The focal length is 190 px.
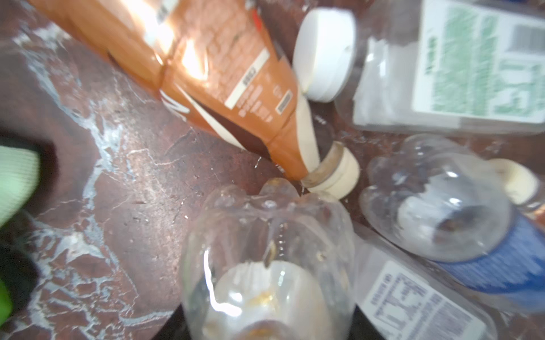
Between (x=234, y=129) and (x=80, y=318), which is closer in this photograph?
(x=234, y=129)

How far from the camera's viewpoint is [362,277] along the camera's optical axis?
0.104 metres

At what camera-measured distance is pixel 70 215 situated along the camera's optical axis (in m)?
0.113

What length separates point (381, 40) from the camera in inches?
3.56

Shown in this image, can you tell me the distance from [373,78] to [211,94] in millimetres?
80

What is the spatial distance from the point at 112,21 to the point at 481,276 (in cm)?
19.8

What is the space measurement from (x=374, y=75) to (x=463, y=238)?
0.288 feet

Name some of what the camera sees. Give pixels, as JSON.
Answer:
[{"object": "clear orange-capped bottle", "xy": [265, 265]}]

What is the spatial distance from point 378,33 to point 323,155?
0.198ft

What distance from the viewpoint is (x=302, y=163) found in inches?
3.81

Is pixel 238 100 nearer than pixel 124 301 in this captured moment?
Yes

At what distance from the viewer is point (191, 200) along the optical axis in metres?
0.124

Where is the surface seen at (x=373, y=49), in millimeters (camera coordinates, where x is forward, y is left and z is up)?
(92, -52, 55)

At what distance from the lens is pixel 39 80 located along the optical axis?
10.3 cm

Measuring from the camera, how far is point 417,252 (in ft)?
0.350

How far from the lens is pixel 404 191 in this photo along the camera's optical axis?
0.331ft

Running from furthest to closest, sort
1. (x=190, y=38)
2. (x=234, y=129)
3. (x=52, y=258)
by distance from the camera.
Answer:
(x=52, y=258)
(x=234, y=129)
(x=190, y=38)

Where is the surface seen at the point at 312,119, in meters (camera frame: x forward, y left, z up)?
(0.096, -0.024, 0.024)
